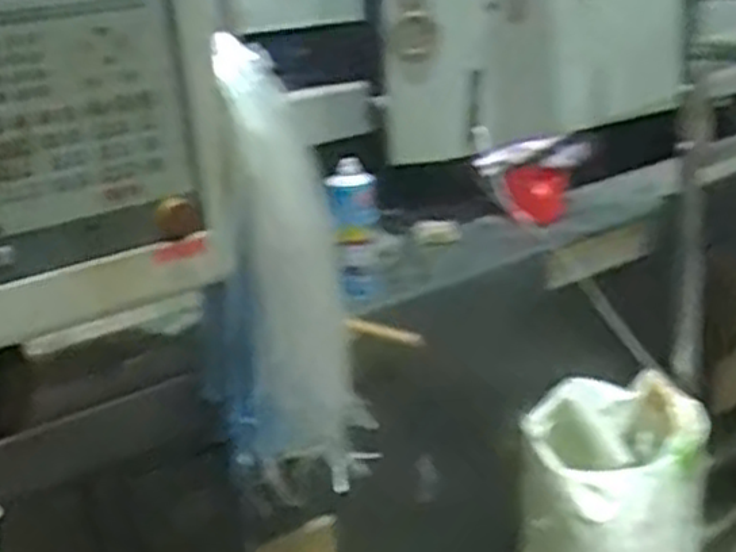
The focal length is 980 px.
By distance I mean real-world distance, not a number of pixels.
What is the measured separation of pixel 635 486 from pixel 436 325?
391 mm

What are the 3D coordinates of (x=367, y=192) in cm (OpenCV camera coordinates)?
(-0.1, -11.7, 138.1)

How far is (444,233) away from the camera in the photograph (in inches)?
62.58

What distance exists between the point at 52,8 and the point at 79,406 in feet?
1.627

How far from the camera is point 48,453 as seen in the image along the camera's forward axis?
3.964 ft

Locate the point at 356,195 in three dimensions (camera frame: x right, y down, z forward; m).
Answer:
(-0.016, -0.112, 1.366)

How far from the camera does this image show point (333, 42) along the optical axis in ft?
5.430

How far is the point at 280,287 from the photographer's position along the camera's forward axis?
1152 millimetres

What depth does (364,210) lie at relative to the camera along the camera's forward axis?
4.549 feet

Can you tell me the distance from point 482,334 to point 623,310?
0.282m

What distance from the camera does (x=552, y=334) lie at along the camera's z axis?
5.331ft

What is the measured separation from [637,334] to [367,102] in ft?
2.059

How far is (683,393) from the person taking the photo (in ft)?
5.686

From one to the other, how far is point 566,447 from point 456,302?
293mm

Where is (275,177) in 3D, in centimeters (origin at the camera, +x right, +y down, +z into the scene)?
(-10.4, -11.0, 109.4)

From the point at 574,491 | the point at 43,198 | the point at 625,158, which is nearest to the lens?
the point at 43,198

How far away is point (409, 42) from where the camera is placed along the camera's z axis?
1.466 m

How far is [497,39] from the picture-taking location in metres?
1.546

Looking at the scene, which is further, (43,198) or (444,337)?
(444,337)

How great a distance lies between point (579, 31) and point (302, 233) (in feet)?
2.599

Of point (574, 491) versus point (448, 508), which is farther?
point (448, 508)

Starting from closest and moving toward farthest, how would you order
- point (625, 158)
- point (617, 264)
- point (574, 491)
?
point (574, 491), point (617, 264), point (625, 158)

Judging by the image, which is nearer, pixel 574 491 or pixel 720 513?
pixel 574 491
